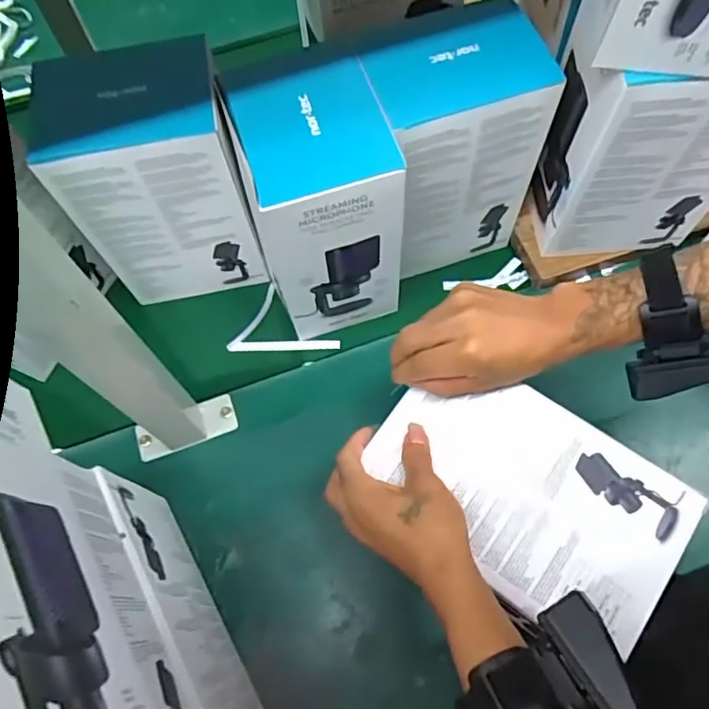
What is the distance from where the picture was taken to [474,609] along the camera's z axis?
1.118 ft

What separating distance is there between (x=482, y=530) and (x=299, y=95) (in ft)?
1.197

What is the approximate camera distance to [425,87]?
46.2 cm

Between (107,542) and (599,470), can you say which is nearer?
(107,542)

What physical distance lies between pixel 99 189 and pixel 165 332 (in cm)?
24.3

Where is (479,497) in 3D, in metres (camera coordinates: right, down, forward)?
(0.095, 0.109, 0.437)

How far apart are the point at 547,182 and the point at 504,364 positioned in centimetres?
26.9

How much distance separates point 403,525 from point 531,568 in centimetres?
10.9

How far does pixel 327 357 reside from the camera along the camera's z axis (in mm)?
625

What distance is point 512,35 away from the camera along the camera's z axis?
47.7 centimetres

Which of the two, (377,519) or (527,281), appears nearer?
(377,519)

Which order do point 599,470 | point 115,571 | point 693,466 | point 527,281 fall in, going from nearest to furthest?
1. point 115,571
2. point 599,470
3. point 693,466
4. point 527,281

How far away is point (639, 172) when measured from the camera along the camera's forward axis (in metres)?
0.498

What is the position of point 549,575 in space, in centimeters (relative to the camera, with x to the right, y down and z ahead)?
(14.1, 15.9, 41.2)

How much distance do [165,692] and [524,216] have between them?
21.90 inches

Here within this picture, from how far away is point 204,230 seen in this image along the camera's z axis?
551 millimetres

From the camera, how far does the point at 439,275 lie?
0.655 m

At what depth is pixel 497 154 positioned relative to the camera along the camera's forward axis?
51.0 cm

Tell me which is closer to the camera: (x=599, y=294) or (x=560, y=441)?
(x=599, y=294)

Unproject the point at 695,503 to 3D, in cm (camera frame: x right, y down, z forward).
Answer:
(25.5, 11.1, 42.8)

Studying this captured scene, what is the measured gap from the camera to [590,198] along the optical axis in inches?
20.78

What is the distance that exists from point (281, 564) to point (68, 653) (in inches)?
13.99

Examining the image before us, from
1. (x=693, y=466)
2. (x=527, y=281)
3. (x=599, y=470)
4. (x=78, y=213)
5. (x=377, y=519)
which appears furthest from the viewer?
(x=527, y=281)
